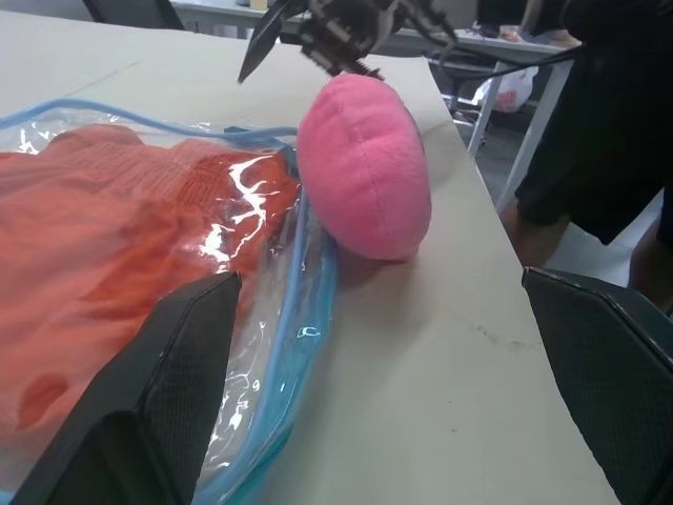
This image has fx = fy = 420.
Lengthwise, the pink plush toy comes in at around nine centimetres.
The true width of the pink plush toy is six centimetres.
